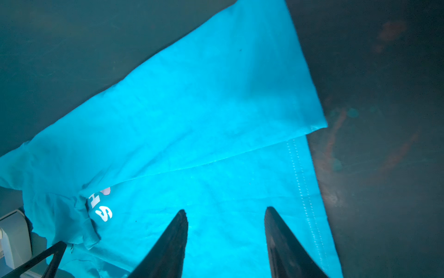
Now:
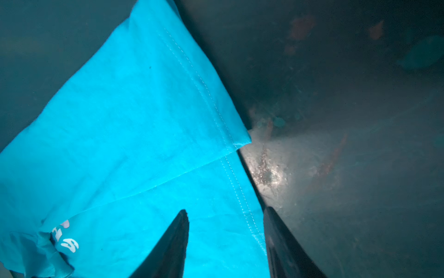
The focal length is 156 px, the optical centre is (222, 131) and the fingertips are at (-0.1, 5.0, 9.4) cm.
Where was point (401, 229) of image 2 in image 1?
out of view
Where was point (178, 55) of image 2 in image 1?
[274, 41]
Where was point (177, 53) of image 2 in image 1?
[274, 39]
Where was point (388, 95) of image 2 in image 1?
out of view
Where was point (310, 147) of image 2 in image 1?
[379, 140]
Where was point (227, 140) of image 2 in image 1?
[304, 122]
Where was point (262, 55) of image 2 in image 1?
[348, 51]
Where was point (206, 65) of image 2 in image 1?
[296, 53]
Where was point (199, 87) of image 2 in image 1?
[285, 71]
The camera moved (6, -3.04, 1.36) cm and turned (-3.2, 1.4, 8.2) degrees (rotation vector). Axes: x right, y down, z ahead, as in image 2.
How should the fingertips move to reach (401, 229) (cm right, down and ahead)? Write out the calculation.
Match in image 1: out of view, so can't triangulate
Estimated depth ≈ 12.1 cm
Right of the camera ≈ 13.9 cm
Down from the camera ≈ 7.2 cm
From the fingertips = (right, down, depth) - fingertips = (13.9, 7.2, 12.1) - (-0.1, 5.0, 9.4) = (14.0, 2.2, 2.7) cm
Between the fingers? no
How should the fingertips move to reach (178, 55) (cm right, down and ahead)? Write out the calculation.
Match in image 1: (274, 41)
Lens distortion: small
Corrected for the turn = (274, 41) rotated by (3.2, -1.4, -8.2) degrees = (257, 23)
Shift in x = 257 - 178 = 79 px
Pixels from centre = 257 - 222 = 35 px
Depth = (focal length × move right - pixels from centre × move ahead) / shift = (156 × 6 - 35 × 1.36) / 79 = (936 - 47.6) / 79 = 888.4 / 79 = 11.2 cm
Right of the camera ≈ -3.2 cm
Down from the camera ≈ -5.1 cm
From the fingertips = (right, down, depth) - fingertips = (-3.2, -5.1, 11.2) - (-0.1, 5.0, 9.4) = (-3.1, -10.1, 1.8) cm
Between the fingers? no
